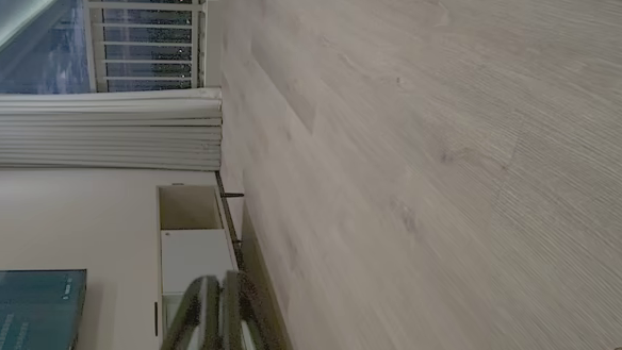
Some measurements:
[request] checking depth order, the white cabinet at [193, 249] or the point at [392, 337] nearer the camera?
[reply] the point at [392, 337]
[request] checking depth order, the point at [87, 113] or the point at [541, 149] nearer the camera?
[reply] the point at [541, 149]
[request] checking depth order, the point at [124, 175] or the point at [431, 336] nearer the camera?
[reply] the point at [431, 336]
